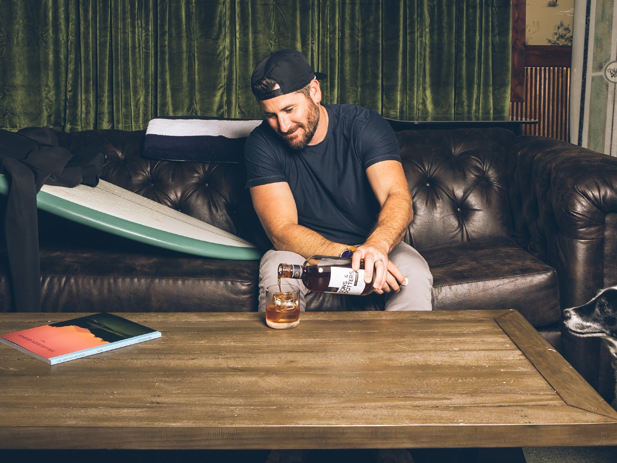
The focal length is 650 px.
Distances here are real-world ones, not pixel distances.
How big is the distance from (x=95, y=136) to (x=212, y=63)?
1366 millimetres

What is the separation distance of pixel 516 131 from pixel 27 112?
9.20 ft

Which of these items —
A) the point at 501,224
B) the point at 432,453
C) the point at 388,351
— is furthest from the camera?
the point at 501,224

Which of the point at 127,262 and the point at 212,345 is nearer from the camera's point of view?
the point at 212,345

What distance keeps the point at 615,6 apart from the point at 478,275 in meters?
2.32

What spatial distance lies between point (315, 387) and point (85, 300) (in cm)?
118

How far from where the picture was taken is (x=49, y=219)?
8.18 feet

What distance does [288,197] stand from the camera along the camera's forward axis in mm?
2047

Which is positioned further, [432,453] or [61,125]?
[61,125]

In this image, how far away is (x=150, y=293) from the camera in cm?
202

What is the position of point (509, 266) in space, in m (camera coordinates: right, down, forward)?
(0.62, 0.11, 2.00)

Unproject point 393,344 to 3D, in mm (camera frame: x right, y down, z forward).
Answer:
(169, 222, 1283)

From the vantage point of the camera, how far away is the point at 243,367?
1176 millimetres

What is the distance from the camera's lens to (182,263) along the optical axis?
214 centimetres

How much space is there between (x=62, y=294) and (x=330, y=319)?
1.00 metres

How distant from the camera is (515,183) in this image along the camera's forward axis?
2.46 m

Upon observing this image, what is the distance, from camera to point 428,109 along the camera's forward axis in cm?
399

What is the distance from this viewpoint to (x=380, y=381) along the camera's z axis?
110cm

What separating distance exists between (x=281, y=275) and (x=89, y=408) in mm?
498

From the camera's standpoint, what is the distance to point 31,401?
1039 mm

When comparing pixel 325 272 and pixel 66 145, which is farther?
pixel 66 145

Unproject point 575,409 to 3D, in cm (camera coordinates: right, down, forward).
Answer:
(41, 27, 100)

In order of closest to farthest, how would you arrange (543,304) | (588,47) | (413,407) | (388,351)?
(413,407)
(388,351)
(543,304)
(588,47)
